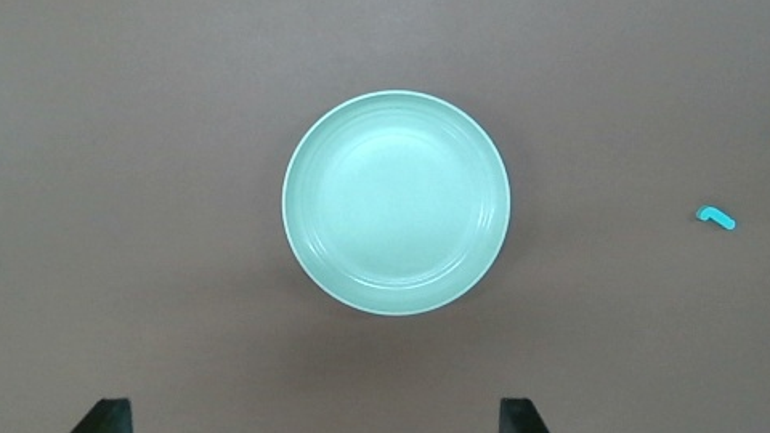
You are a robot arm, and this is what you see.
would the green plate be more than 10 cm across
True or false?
True.
